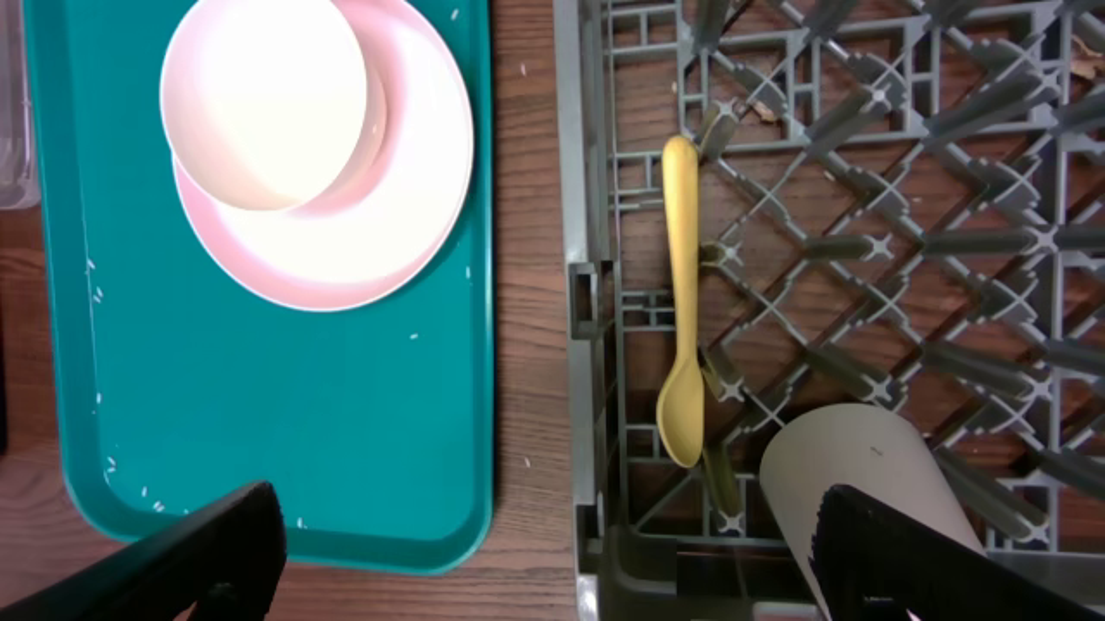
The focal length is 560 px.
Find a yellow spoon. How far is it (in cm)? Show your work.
Position in the image: (681, 406)
Edges: (680, 137), (680, 464)
Apparent span = 464 - 137 = 327 px
True span ~ 14.6 cm
Distance from the camera = focal length * true span / apparent span = 560 * 14.6 / 327 = 25.0 cm
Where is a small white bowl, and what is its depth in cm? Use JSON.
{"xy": [270, 85], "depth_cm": 33.1}
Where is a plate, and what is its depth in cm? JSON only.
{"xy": [323, 256], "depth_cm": 33.6}
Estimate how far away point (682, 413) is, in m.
0.260
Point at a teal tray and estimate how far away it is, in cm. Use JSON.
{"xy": [228, 390], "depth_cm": 36.1}
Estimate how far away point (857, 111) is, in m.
0.215
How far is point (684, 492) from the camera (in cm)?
30.2
